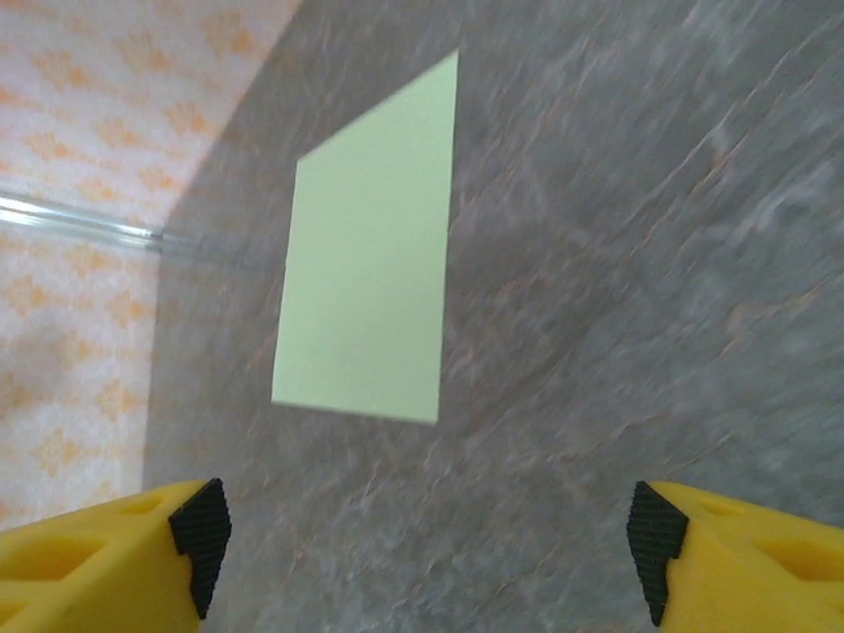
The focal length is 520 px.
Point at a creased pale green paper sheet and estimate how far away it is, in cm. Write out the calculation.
Pixel: (359, 350)
Opposite edges: (354, 412), (371, 111)
Span in pixels = sqrt((371 - 354)**2 + (412 - 111)**2) = 301 px
Actual span ~ 18.9 cm
Distance = focal length * actual span / span in pixels = 520 * 18.9 / 301 = 32.7 cm
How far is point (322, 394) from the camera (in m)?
0.327
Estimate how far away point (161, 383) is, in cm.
66.2
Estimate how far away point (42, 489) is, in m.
0.653
